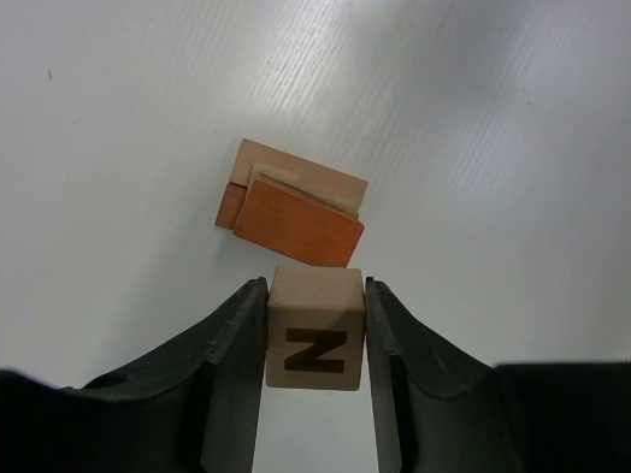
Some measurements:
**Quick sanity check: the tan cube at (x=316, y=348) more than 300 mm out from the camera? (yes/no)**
No

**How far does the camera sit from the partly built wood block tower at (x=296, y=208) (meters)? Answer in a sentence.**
The partly built wood block tower at (x=296, y=208) appears at a camera distance of 0.232 m.

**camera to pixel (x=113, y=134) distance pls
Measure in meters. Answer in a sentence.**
In this image, the depth of pixel (x=113, y=134) is roughly 0.314 m.

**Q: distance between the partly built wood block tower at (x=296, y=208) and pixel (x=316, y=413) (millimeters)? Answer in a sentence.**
Measured point to point, the partly built wood block tower at (x=296, y=208) and pixel (x=316, y=413) are 208 mm apart.

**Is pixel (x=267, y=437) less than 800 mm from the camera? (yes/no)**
Yes

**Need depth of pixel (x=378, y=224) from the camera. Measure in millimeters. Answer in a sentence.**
The camera sees pixel (x=378, y=224) at a depth of 344 mm.

